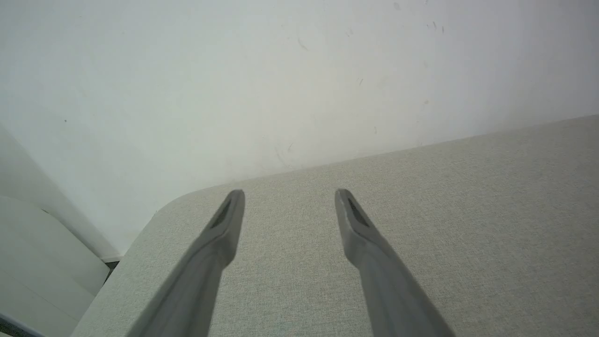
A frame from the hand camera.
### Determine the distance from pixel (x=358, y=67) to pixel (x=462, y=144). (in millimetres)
268

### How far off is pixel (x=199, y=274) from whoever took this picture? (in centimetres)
6.4

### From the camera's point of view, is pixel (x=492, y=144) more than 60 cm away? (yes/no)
no

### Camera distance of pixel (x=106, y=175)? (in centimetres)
68.5

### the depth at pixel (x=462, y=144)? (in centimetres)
43.3

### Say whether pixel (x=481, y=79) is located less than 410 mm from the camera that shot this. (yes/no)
no

